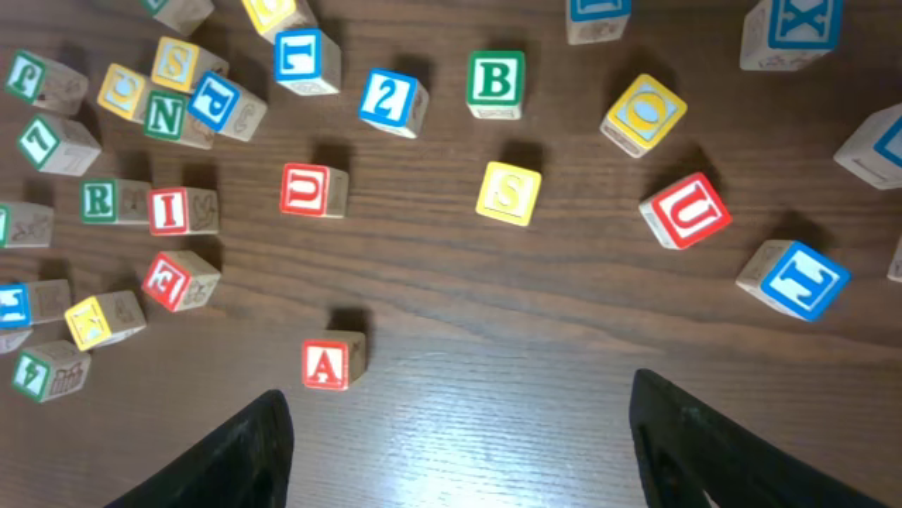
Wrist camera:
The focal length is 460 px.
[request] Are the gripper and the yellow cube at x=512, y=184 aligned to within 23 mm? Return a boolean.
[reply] false
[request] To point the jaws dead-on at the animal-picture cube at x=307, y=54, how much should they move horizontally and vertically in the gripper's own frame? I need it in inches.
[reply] 3.3 in to the left / 2.6 in up
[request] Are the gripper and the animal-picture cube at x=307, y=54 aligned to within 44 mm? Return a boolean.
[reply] false
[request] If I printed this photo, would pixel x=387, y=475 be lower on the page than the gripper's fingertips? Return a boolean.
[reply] true
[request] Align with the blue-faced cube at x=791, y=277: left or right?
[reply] right
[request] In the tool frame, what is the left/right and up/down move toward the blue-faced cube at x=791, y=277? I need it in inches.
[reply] 6.7 in to the right / 1.3 in down
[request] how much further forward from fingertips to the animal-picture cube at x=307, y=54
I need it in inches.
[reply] 8.8 in
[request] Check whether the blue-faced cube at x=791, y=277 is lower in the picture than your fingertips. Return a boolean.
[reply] false
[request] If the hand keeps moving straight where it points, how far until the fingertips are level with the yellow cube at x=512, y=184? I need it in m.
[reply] 0.172 m
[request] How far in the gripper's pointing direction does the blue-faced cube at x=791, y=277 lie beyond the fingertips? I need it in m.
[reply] 0.129 m
